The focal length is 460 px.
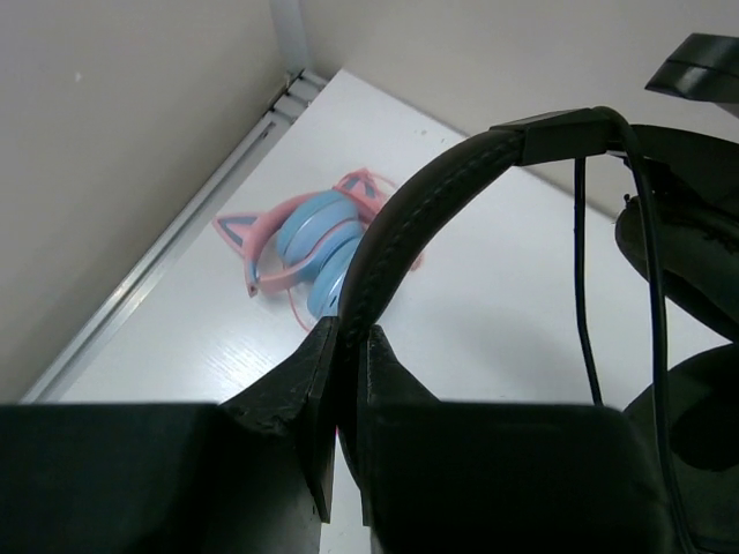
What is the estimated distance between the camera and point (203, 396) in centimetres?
43.3

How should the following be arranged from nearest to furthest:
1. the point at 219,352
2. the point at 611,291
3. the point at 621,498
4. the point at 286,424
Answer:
the point at 621,498 < the point at 286,424 < the point at 219,352 < the point at 611,291

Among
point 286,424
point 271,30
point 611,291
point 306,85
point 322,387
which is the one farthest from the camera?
point 306,85

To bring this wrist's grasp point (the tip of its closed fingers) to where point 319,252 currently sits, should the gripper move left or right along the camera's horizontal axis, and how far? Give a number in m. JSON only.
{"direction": "left", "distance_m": 0.039}

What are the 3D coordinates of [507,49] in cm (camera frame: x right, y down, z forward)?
(12.4, -20.9, 40.5)

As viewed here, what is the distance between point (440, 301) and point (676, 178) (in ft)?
1.107

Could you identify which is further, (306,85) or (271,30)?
(306,85)

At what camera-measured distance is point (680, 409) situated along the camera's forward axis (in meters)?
0.168

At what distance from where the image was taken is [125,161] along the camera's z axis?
0.426m

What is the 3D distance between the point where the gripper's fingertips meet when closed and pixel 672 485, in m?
0.123

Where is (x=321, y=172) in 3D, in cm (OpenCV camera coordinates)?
(-5.4, -12.2, 51.0)

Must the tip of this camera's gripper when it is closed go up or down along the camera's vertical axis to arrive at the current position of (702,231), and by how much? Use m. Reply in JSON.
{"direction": "up", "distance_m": 0.032}

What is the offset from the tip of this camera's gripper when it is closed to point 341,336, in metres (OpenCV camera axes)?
(-0.002, -0.002, -0.028)

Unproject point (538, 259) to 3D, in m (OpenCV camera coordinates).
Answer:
(0.182, -0.024, 0.486)

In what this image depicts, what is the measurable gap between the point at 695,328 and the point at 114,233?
1.998 ft

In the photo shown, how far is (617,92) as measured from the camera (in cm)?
37.9

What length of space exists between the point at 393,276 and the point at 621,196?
1.459 feet

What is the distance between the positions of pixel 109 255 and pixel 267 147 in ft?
0.696

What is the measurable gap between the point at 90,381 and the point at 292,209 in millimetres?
256

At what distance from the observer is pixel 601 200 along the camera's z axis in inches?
19.52

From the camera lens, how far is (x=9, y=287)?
1.268 feet

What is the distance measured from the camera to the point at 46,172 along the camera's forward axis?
0.362 m

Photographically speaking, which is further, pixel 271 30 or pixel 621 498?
pixel 271 30

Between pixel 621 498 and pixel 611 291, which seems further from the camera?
pixel 611 291

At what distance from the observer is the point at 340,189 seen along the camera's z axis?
449 millimetres

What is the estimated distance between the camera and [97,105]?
37.1cm

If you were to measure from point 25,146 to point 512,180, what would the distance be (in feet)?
1.498
